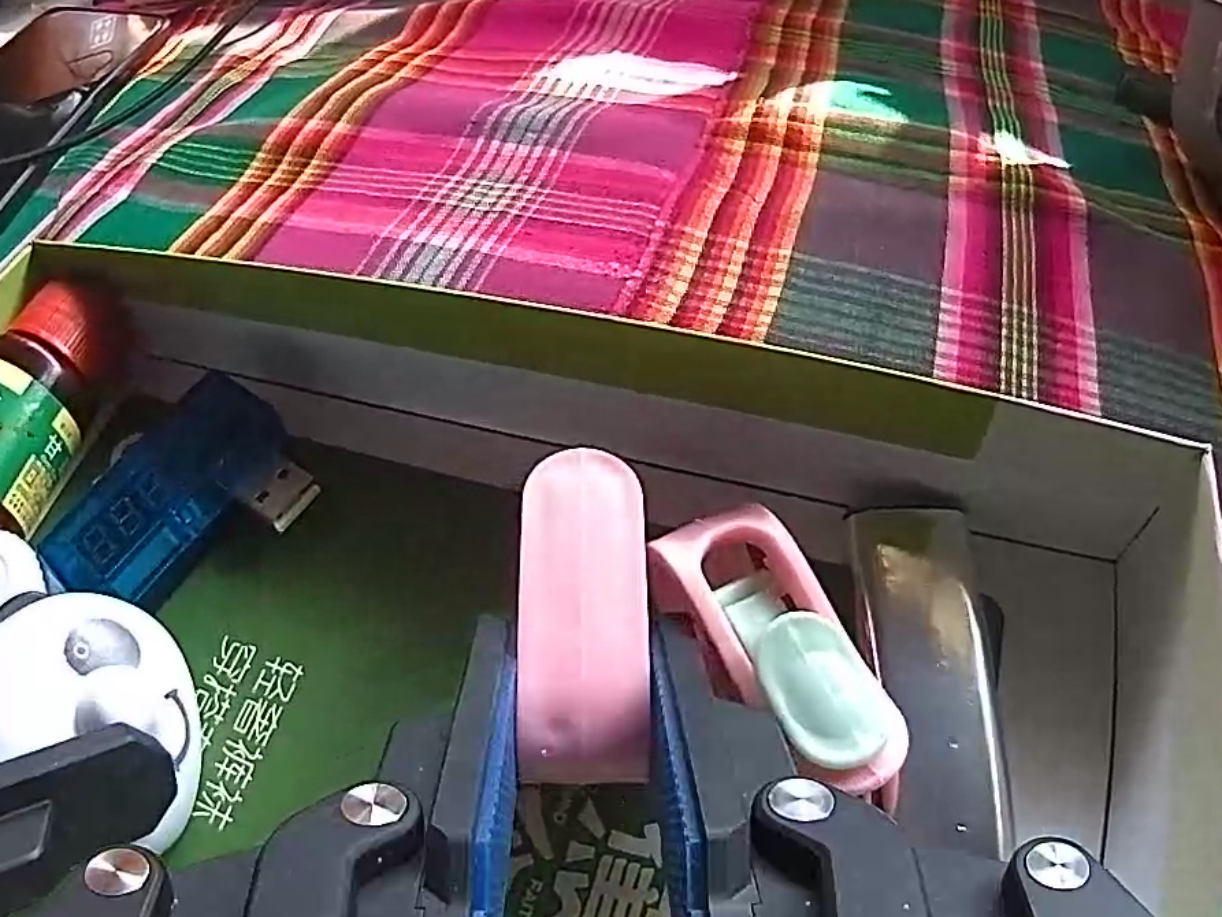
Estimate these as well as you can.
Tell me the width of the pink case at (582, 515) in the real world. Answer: 0.017 meters
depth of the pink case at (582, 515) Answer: 0.119 meters
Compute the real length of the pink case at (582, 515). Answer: 0.048 meters
